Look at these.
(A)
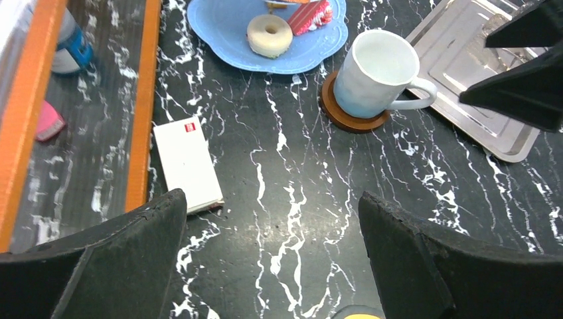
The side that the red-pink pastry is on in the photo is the left.
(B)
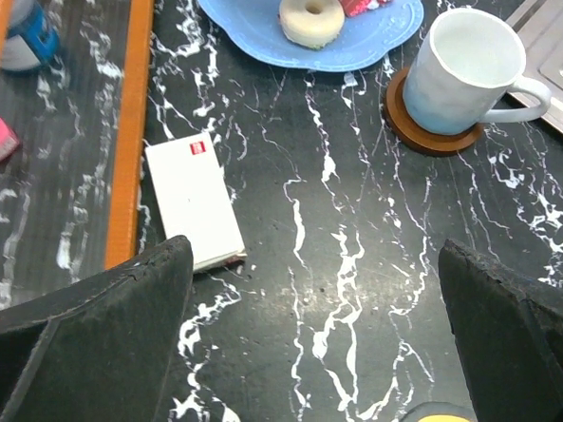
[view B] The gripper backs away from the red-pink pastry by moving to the right.
